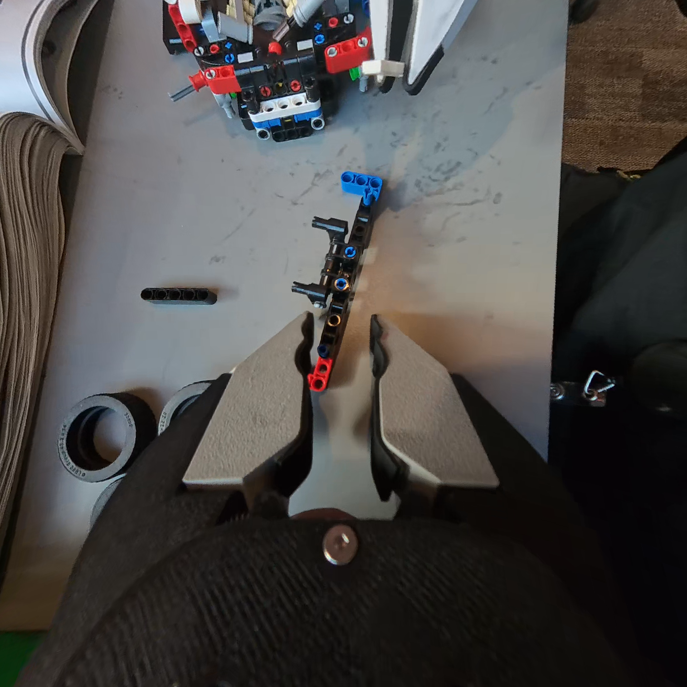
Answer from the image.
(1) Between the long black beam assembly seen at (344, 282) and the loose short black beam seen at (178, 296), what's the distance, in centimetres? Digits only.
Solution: 9.6
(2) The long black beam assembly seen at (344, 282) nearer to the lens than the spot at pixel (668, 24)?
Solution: yes
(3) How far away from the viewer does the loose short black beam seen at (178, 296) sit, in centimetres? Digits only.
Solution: 16.2
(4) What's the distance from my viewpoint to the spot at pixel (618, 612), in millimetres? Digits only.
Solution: 45
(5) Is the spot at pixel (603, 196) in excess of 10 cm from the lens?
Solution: yes
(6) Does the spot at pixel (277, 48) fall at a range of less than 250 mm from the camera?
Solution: yes
